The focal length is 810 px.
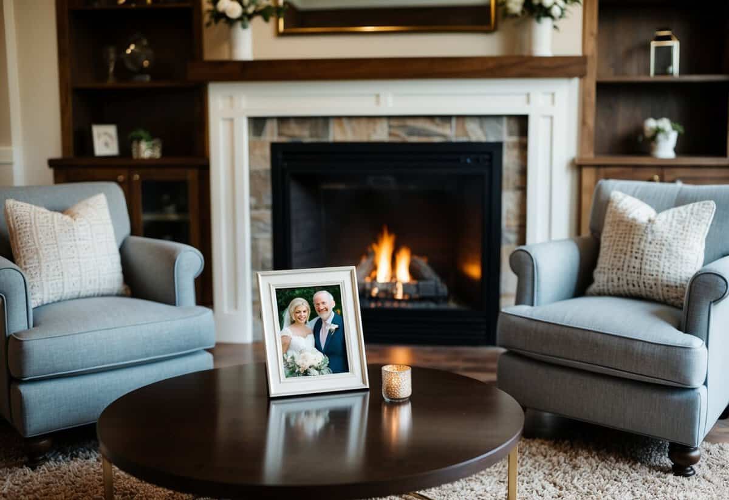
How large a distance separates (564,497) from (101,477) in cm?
138

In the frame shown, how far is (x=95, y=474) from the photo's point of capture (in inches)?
97.7

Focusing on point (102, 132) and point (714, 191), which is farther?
point (102, 132)

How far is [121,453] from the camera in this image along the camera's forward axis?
1726 millimetres

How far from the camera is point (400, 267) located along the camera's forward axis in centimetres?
432

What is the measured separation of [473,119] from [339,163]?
690 millimetres

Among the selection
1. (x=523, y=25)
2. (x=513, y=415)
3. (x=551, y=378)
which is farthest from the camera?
(x=523, y=25)

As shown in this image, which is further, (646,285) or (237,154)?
(237,154)

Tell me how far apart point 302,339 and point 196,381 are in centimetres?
37

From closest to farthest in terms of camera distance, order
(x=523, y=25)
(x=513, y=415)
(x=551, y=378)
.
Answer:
(x=513, y=415), (x=551, y=378), (x=523, y=25)

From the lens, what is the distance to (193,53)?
4434mm

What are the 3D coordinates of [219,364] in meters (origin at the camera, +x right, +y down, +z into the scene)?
(-0.67, 0.53, 3.74)

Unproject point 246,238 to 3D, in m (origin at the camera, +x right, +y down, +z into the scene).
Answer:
(-0.60, -0.06, 4.09)

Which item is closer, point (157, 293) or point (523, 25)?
point (157, 293)

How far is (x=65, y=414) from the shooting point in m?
2.56

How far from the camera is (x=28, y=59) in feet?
14.2

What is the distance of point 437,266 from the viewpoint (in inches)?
171

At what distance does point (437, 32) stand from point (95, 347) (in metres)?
2.34

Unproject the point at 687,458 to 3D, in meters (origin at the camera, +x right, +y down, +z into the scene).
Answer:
(0.97, 0.63, 2.44)

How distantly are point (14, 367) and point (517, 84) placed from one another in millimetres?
2558

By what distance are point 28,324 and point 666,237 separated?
2.13m

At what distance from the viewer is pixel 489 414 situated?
1971 mm

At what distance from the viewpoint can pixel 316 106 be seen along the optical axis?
156 inches
